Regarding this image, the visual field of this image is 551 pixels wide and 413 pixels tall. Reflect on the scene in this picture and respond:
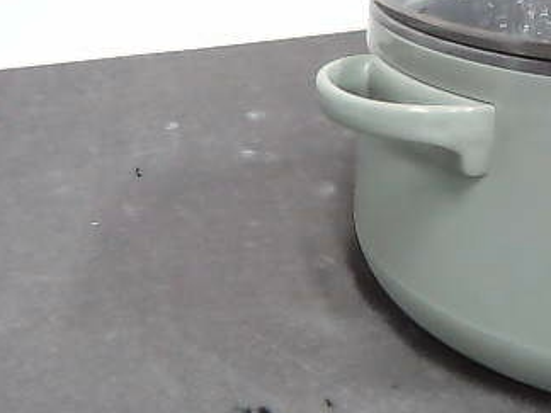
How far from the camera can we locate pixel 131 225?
455 mm

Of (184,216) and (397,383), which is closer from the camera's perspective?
(397,383)

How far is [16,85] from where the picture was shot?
714mm

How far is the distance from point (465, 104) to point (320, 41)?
1.760 ft

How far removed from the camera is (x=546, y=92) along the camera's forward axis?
0.790ft

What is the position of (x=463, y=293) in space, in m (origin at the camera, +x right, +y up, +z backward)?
(0.070, -0.033, -0.290)

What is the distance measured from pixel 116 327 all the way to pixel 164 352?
3.2 centimetres

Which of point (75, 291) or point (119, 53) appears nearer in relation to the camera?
point (75, 291)

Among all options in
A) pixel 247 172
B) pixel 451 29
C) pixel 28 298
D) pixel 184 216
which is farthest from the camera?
pixel 247 172

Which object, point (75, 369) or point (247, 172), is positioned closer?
point (75, 369)

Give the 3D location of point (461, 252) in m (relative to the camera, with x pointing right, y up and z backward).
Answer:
(0.068, -0.017, -0.284)

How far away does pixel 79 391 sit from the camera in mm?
319

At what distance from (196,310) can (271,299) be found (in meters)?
0.037

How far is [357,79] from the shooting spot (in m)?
0.311

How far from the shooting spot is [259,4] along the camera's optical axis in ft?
2.616

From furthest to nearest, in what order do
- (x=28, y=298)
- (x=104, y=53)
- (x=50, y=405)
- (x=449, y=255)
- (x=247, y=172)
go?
(x=104, y=53), (x=247, y=172), (x=28, y=298), (x=50, y=405), (x=449, y=255)

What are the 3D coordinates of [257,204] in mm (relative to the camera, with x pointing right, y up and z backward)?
(-11, 1, -471)

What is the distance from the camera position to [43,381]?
32.6 centimetres

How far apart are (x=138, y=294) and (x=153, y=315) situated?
0.073 ft

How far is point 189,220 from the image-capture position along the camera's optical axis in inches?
18.01

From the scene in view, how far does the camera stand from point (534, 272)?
0.266 m

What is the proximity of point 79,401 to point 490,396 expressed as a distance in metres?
0.167

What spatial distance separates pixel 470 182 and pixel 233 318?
0.464 ft
